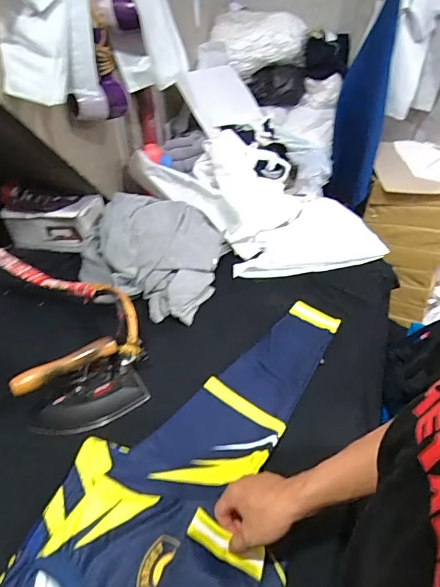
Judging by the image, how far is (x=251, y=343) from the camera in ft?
3.02

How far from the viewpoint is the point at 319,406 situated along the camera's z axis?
30.92 inches

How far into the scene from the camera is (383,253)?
3.530 ft

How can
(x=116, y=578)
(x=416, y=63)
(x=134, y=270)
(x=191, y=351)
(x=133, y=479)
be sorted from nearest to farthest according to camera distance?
(x=116, y=578) → (x=133, y=479) → (x=191, y=351) → (x=134, y=270) → (x=416, y=63)

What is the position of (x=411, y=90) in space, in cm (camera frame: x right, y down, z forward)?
(66.0, -69.7, 147.2)

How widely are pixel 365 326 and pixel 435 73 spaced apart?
106.6cm

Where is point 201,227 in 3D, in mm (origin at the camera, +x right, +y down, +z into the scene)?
(-47, -167, 1101)

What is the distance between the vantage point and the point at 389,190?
149.2cm

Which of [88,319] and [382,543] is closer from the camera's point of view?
[382,543]

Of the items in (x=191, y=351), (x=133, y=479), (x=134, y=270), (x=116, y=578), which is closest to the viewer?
(x=116, y=578)

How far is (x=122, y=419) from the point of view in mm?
784

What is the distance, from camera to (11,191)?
111.7 cm

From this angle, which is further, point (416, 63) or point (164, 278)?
point (416, 63)

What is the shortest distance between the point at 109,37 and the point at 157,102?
259mm

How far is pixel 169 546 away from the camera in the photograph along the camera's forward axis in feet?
2.01

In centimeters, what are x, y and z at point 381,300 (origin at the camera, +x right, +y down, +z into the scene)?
(36.1, 1.4, 97.8)

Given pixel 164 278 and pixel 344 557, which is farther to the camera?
pixel 164 278

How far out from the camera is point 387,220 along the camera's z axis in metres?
1.57

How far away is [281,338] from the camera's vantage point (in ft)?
2.94

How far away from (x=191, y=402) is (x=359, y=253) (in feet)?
1.89

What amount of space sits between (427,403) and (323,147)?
4.775ft

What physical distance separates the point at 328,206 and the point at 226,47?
0.74m

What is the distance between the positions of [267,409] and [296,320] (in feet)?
0.73
